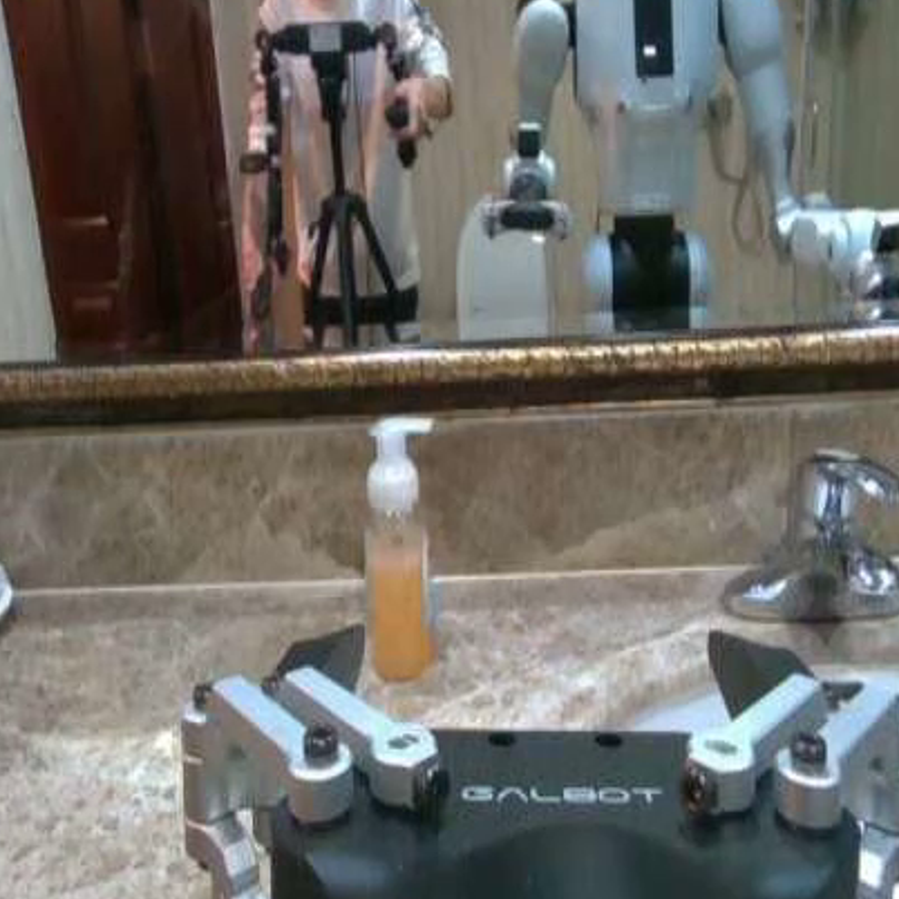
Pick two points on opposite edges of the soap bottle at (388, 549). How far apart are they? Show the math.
Real size ≈ 4.9 cm
Opposite edges: (365, 550), (425, 549)
Size in pixels = √((425 - 365)² + (550 - 549)²) = 60 px
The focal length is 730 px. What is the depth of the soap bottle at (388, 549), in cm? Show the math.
Distance from the camera = focal length · real size / size in pixels = 730 · 4.9 / 60 = 59.6 cm
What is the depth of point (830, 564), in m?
0.595
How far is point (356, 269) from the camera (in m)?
1.805
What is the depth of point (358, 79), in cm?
175.0
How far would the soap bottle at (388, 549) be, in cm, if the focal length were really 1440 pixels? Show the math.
Distance from the camera = focal length · real size / size in pixels = 1440 · 4.9 / 60 = 117.6 cm
